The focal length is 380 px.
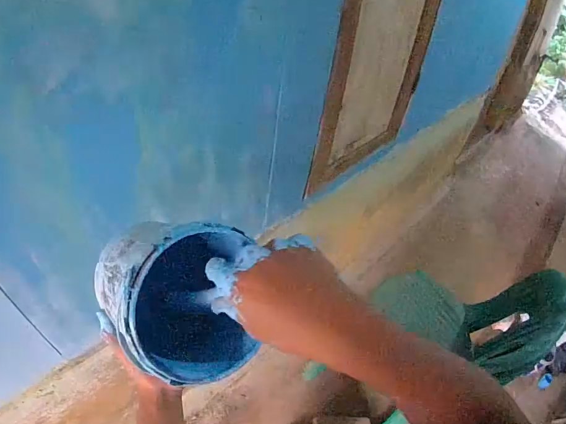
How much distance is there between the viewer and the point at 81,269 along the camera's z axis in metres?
0.52

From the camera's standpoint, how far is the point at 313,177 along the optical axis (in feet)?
3.03

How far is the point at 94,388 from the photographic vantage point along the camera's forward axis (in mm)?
757

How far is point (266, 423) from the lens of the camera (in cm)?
130.0

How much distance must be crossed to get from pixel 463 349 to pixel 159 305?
100.6cm

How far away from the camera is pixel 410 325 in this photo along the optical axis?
107.8cm

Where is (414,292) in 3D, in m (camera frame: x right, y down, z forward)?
(0.427, 0.242, 1.149)

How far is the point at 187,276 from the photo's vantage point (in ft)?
1.15

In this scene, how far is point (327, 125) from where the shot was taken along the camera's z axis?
826 millimetres

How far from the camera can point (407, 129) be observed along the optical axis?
122.2 cm

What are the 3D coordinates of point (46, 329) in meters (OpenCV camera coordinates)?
(-0.409, 0.196, 0.545)

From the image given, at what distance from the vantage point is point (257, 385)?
4.666 feet

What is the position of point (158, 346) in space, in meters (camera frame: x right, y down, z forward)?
(-0.122, 0.132, 0.345)

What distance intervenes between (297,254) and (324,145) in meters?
0.62
